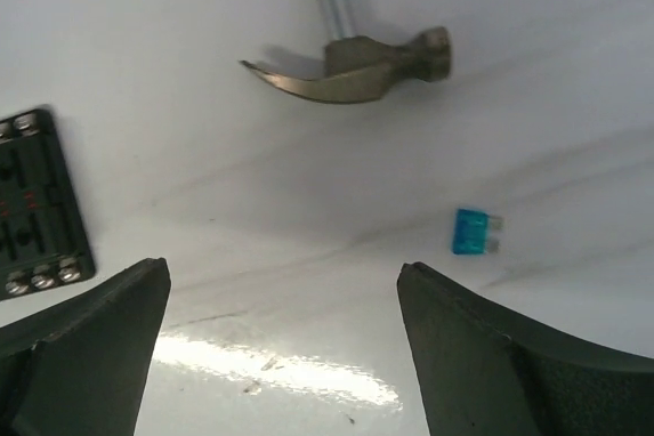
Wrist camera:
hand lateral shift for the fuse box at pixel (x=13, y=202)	12.0 cm left
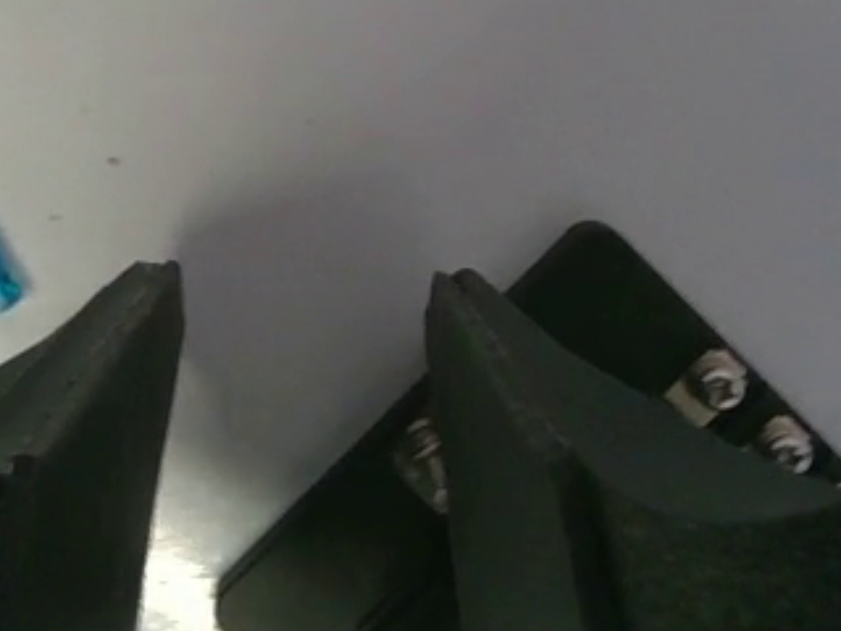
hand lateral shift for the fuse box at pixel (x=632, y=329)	5.2 cm right
